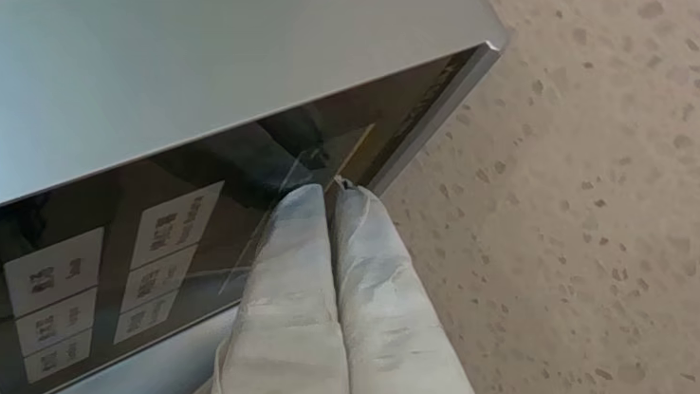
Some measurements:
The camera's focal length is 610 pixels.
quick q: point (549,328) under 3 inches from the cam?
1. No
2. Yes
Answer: 1
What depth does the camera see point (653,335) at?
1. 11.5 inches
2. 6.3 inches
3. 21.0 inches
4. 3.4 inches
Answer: 2
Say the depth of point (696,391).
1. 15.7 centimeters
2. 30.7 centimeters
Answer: 1
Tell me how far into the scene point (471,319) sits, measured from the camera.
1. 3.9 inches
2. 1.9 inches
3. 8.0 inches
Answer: 3
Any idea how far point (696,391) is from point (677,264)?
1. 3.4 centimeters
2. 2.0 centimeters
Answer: 1
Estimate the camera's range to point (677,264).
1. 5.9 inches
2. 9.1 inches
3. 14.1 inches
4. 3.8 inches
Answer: 1
